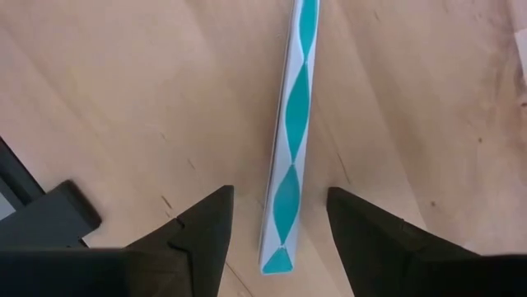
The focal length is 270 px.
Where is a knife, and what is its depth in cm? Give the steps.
Location: (290, 157)
Endpoints: (275, 135), (306, 139)
Apparent span = sqrt((306 - 275)**2 + (139 - 135)**2) = 31 px
True span ~ 1.1 cm
Distance = focal length * true span / apparent span = 270 * 1.1 / 31 = 9.6 cm
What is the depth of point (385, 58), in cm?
9.0
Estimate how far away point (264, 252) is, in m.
0.110
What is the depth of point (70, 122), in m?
0.110
